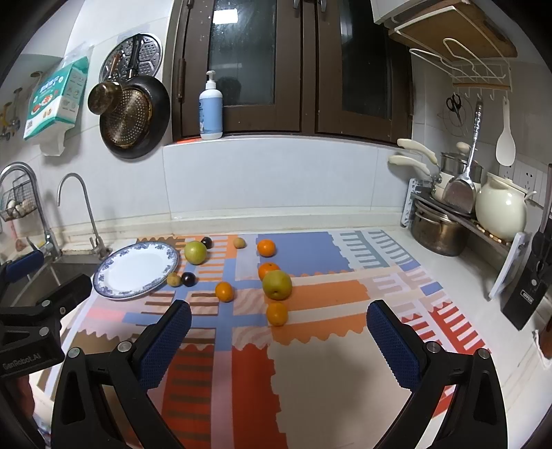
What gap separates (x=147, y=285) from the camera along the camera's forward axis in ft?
1.119

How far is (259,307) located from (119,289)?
0.939ft

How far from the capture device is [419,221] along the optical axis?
510mm

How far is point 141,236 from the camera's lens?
1.733ft

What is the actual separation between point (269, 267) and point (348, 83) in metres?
0.564

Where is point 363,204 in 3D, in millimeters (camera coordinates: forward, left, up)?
(594, -250, 99)

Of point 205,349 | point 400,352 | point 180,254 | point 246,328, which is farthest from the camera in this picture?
point 180,254

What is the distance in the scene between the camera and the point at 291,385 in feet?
0.681

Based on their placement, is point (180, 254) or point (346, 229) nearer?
point (180, 254)

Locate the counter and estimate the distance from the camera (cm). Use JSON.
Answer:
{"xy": [459, 276], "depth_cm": 37.3}

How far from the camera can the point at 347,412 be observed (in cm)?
17.0

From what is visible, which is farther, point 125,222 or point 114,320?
point 125,222

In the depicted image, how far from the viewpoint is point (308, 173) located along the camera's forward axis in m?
0.532

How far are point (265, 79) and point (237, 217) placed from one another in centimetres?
39.5

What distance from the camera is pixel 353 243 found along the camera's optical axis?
20.39 inches

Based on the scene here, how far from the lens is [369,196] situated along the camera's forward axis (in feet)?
1.921

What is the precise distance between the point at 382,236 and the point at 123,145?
72.9 centimetres

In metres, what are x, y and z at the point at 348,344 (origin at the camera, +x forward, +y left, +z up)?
(0.260, -0.096, -0.149)
